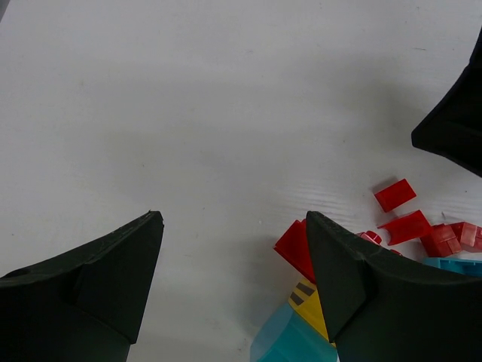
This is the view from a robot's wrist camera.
- the stepped red block at pixel (x=401, y=192) camera range (centimeters): 22
